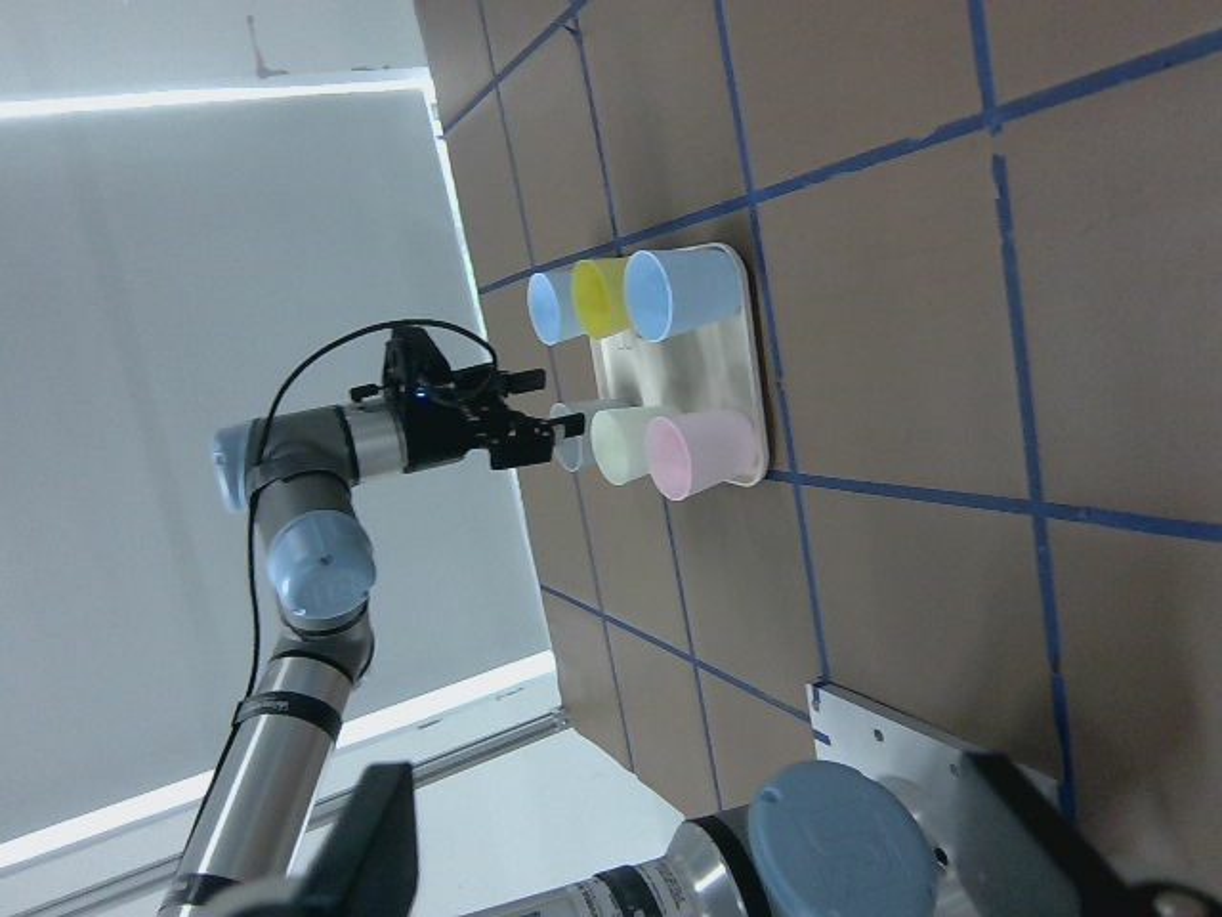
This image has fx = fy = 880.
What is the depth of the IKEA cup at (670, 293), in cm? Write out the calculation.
Real size ≈ 10.0 cm
Endpoints: (627, 298), (741, 287)
Size in pixels = √((741 − 627)² + (298 − 287)²) = 115 px
Distance = focal length × real size / size in pixels = 880 × 10.0 / 115 = 76.5 cm
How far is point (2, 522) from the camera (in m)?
1.89
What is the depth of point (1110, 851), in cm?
56.7
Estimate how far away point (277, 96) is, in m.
2.05
